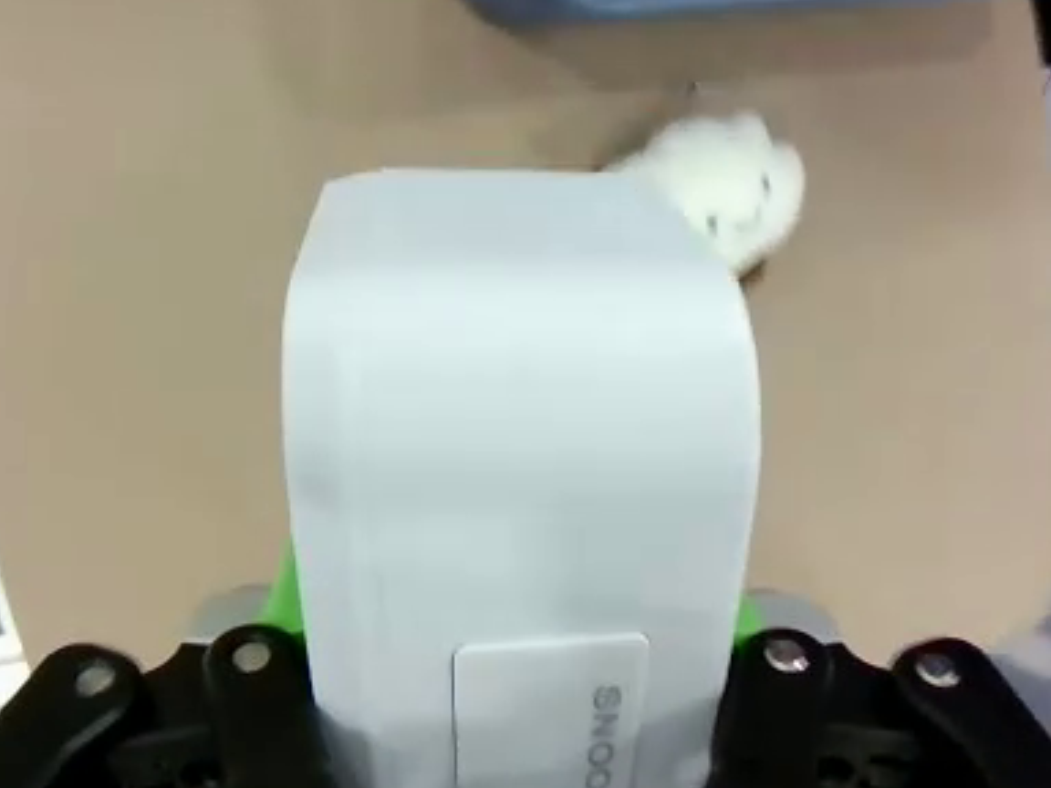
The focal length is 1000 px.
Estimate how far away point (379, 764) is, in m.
0.102
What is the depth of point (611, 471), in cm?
9.3
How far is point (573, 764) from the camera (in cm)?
10.3
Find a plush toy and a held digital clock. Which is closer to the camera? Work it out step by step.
Plush toy: pixel (721, 179), depth ≈ 38.9 cm
Held digital clock: pixel (524, 455), depth ≈ 9.2 cm
Comparison: 9.2 < 38.9
Closer to the camera: held digital clock
